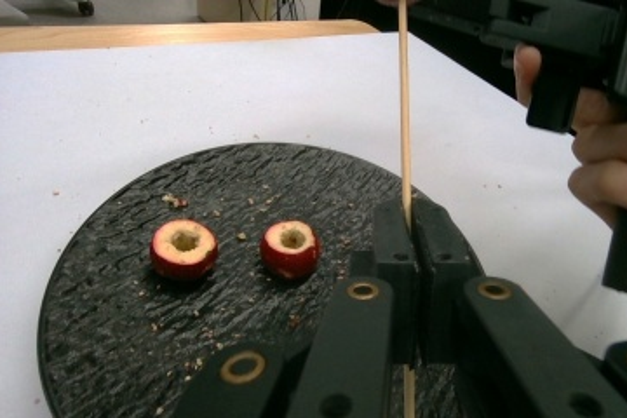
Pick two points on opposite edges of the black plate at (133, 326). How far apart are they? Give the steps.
Real size ≈ 20.0 cm
Edge pixels: (38, 361), (380, 169)
Size in pixels = sqrt((380 - 38)^2 + (361 - 169)^2) = 392 px
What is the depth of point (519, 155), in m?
0.384
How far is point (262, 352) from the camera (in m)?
0.060
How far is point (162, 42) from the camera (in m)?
0.395
